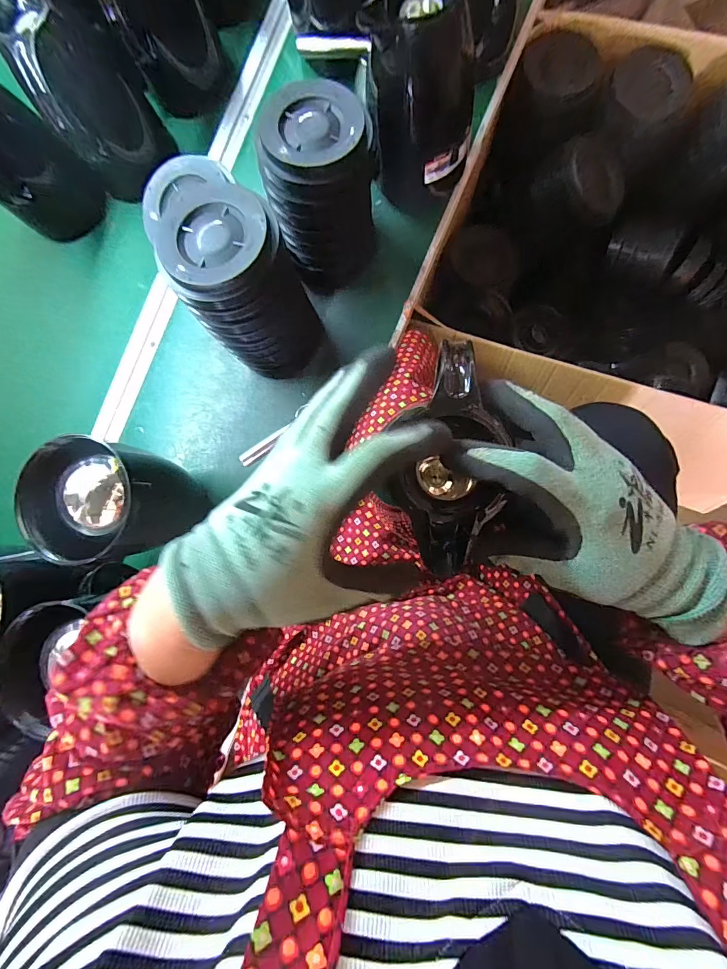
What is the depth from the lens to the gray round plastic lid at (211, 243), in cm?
38.0
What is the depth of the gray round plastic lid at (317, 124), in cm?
41.4
